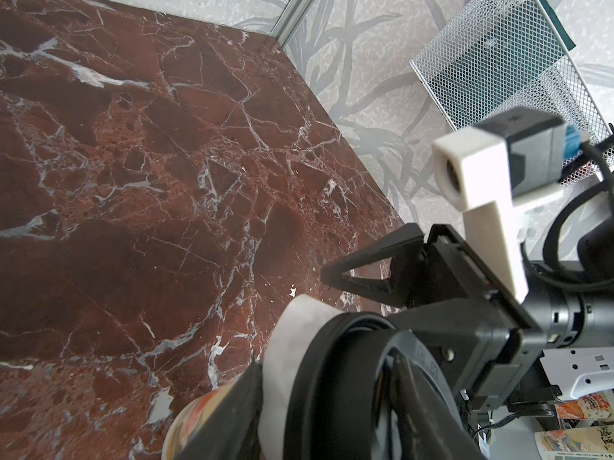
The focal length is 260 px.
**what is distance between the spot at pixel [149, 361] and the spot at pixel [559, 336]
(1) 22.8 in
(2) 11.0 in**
(2)

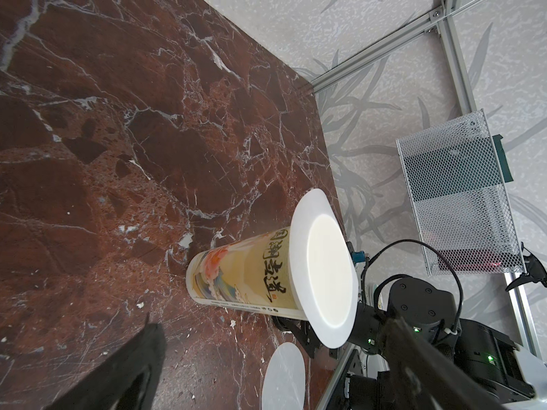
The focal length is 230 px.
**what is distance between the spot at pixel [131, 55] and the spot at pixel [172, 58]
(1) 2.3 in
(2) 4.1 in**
(1)

